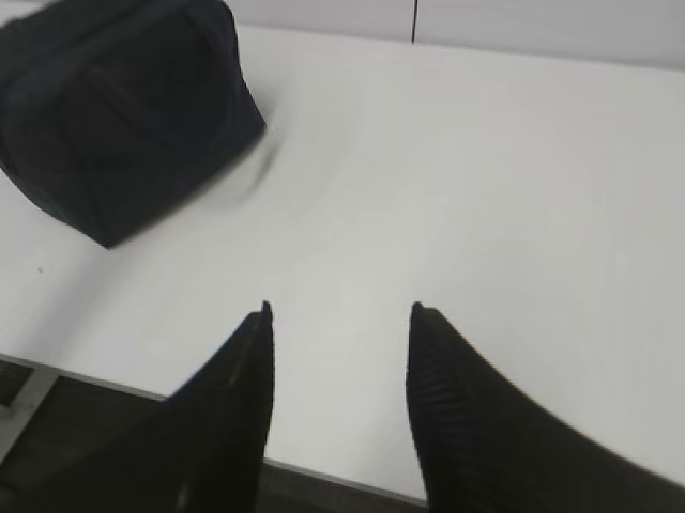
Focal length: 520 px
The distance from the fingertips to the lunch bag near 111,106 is 37.6 centimetres.
